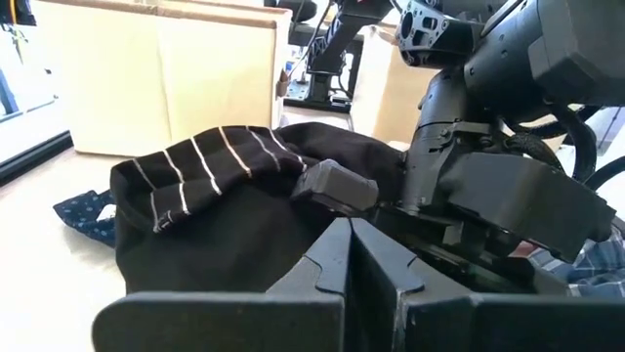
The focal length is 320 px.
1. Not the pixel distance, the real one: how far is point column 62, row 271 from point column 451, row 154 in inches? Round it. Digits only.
14
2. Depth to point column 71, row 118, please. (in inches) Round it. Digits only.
18
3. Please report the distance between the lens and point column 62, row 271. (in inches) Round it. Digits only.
11
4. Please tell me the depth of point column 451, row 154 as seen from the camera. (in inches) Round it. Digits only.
7
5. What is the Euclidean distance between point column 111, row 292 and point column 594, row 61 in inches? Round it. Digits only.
14
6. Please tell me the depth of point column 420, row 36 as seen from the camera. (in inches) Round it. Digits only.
8
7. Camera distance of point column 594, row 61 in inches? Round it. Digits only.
5
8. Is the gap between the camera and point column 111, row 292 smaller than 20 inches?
Yes
